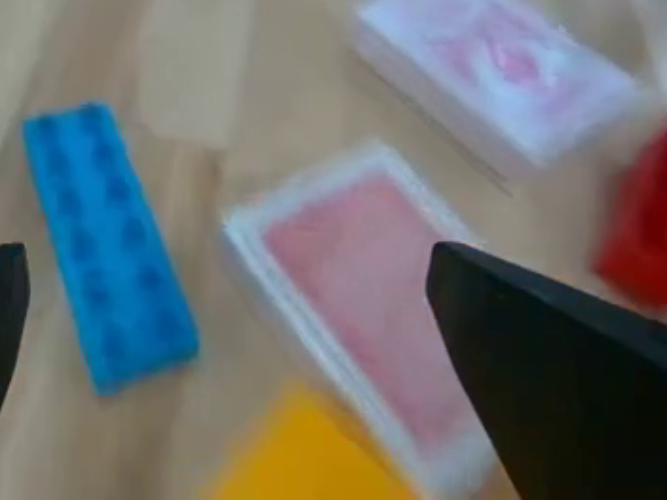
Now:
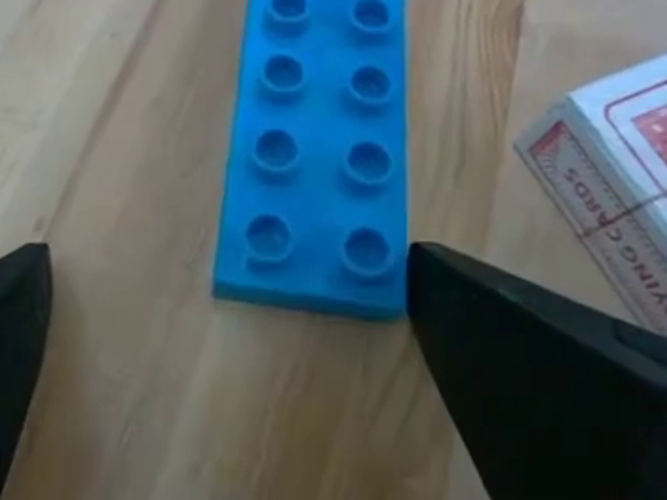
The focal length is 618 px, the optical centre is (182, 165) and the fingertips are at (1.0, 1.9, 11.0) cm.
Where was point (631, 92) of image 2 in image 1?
[253, 213]
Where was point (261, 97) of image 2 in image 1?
[73, 254]
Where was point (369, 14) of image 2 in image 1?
[115, 187]
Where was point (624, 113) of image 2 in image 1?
[249, 226]
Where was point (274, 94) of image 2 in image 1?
[80, 250]
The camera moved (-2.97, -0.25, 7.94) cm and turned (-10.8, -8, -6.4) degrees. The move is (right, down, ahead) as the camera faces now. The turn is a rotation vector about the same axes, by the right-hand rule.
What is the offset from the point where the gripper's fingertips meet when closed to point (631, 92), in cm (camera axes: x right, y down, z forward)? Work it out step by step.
In image 1: (253, 213)
Lens distortion: small
Without the rotation = (253, 213) rotated by (10.8, 8, 6.4) degrees = (343, 109)
Disparity in x = 343 - 631 = -288 px
Pixels from centre = 343 - 182 = 161 px
Depth = (focal length * move right - pixels from centre * move ahead) / disparity = (618 * (-2.97) - 161 * 7.94) / (-288) = (-1835.46 - 1278.34) / (-288) = -3113.8 / (-288) = 10.8 cm
Right of the camera ~ 8.0 cm
Down from the camera ~ -1.3 cm
Offset = (right, down, depth) - fingertips = (8.0, -1.3, 10.8) - (1.0, 1.9, 11.0) = (7.0, -3.2, -0.2) cm
Would closing now pinch that exact spot? no
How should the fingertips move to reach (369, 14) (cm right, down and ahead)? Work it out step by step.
In image 1: (115, 187)
Lens distortion: small
Without the rotation = (115, 187) rotated by (10.8, 8, 6.4) degrees = (206, 67)
Disparity in x = 206 - 369 = -163 px
Pixels from centre = 206 - 182 = 24 px
Depth = (focal length * move right - pixels from centre * move ahead) / disparity = (618 * (-2.97) - 24 * 7.94) / (-163) = (-1835.46 - 190.56) / (-163) = -2026.02 / (-163) = 12.4 cm
Right of the camera = (x - centre x) * depth / focal length = (369 - 182) * 12.4 / 618 = 3.8 cm
Down from the camera = (y - centre y) * depth / focal length = (14 - 165) * 12.4 / 618 = -3.0 cm
Offset = (right, down, depth) - fingertips = (3.8, -3.0, 12.4) - (1.0, 1.9, 11.0) = (2.8, -4.9, 1.4) cm
Would closing now pinch that exact spot? no
